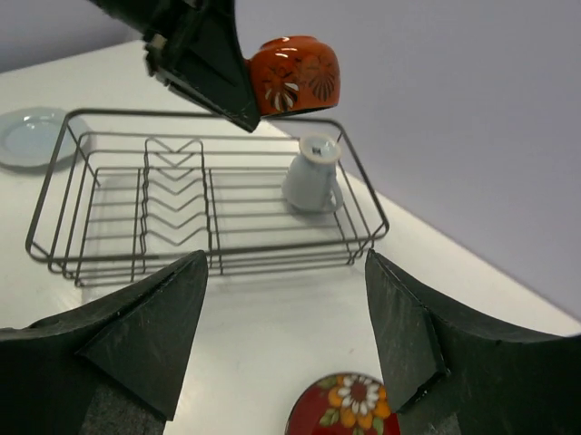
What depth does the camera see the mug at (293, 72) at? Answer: 277 millimeters.
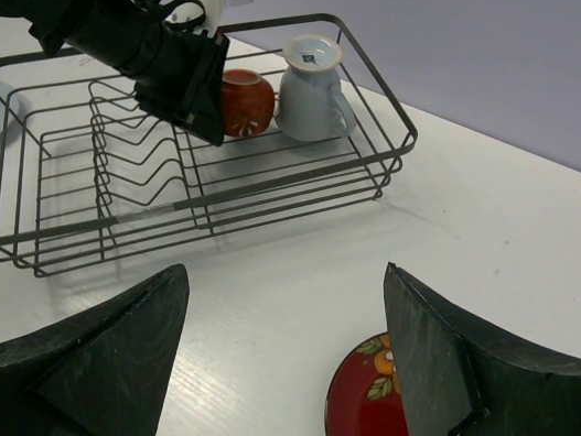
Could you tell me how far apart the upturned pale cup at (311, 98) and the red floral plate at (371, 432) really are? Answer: 347 millimeters.
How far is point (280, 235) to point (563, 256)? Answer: 313 millimeters.
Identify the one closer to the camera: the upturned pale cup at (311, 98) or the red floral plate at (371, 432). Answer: The red floral plate.
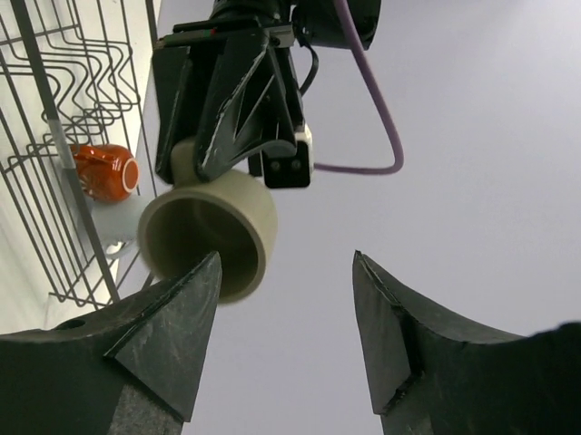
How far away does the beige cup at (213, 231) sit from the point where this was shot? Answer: 210 millimeters.
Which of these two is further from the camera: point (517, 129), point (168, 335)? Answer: Point (517, 129).
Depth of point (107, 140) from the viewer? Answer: 580 millimeters.
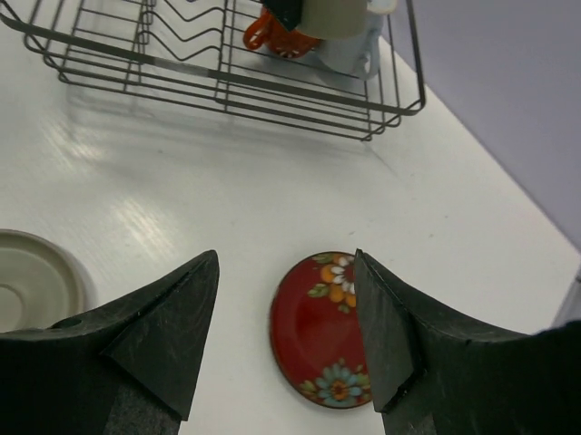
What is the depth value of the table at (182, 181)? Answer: 395 millimeters.
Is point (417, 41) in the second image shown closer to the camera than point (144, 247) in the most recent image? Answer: No.
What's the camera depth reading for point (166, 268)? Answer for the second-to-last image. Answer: 193 millimeters.
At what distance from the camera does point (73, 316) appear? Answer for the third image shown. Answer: 528 millimeters.
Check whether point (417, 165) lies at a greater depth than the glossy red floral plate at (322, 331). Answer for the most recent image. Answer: Yes.
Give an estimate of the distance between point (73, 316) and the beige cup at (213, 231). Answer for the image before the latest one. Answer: 450 millimeters.
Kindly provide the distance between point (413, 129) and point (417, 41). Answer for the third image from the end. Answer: 186 millimeters.
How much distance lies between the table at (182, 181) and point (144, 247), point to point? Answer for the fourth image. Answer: 82 millimeters.
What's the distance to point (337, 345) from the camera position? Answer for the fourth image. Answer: 382 millimeters.
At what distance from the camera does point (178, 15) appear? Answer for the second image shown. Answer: 398 millimeters.
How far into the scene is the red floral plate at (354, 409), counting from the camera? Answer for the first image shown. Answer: 408 millimeters.
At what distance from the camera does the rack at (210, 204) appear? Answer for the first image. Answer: 568 millimeters.
